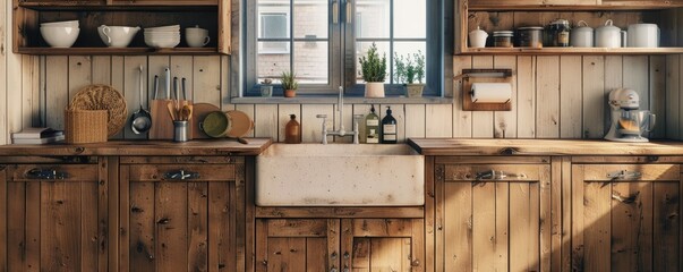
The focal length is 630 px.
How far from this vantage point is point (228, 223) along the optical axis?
114 inches

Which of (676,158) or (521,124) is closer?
(676,158)

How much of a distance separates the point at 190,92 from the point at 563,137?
2104 mm

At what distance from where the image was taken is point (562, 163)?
2912 millimetres

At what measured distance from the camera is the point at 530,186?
2.92 m

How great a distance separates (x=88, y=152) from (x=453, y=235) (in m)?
1.71

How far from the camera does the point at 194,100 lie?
138 inches

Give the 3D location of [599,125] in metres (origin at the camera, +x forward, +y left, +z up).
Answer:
(3.53, -1.45, 0.06)

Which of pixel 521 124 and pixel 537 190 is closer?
pixel 537 190

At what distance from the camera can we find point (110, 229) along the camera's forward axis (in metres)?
2.91

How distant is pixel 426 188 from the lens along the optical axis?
2895 mm

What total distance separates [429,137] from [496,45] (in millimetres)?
615

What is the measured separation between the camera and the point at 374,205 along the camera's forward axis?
2.86 meters

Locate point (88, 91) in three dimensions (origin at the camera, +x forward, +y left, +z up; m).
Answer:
(3.45, 1.38, 0.25)

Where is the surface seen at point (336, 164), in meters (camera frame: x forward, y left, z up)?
(2.85, 0.02, -0.13)

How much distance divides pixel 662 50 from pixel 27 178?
3156mm

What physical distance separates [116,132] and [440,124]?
1786 mm

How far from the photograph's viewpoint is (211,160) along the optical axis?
288cm

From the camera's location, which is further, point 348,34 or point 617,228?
point 348,34

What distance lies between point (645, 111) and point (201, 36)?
2.37 meters

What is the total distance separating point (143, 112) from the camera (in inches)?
137
